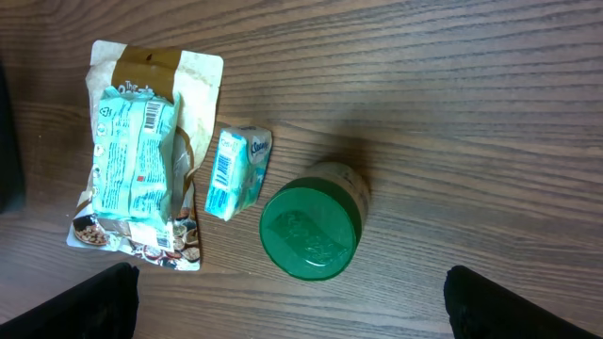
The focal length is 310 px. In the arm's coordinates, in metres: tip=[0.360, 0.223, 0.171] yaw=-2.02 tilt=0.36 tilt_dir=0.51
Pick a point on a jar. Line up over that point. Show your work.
Jar: at (311, 231)
Where the gripper would land: (360, 165)
Offset right in the image ≈ -0.020 m
Offset up in the image ≈ -0.027 m
Image right, in the arm's axes = (cos(yaw), sin(yaw)) = (cos(-2.02), sin(-2.02)) = (-0.434, -0.901)
Image up, in the arm's axes = (-sin(yaw), cos(yaw)) = (0.901, -0.434)
Move = offset right * image right + offset up * image up = -0.020 * (-0.434, -0.901) + (-0.027) * (0.901, -0.434) = (-0.016, 0.030) m
Goal = tip + move = (0.360, 0.223) + (-0.016, 0.030) = (0.344, 0.253) m
Length of the move = sqrt((-0.016)^2 + 0.030^2) = 0.034 m
Lined up before the move (within 0.02 m)? 0.034 >= 0.02, so no
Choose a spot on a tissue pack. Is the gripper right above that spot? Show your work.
Tissue pack: at (236, 169)
Where the gripper would land: (360, 165)
Offset right in the image ≈ -0.090 m
Offset up in the image ≈ 0.000 m
Image right, in the arm's axes = (cos(yaw), sin(yaw)) = (cos(-2.02), sin(-2.02)) = (-0.434, -0.901)
Image up, in the arm's axes = (-sin(yaw), cos(yaw)) = (0.901, -0.434)
Move = offset right * image right + offset up * image up = -0.090 * (-0.434, -0.901) + 0.000 * (0.901, -0.434) = (0.039, 0.081) m
Goal = tip + move = (0.360, 0.223) + (0.039, 0.081) = (0.399, 0.304) m
Length of the move = sqrt(0.039^2 + 0.081^2) = 0.090 m
Lined up (within 0.02 m)? 0.090 >= 0.02, so no
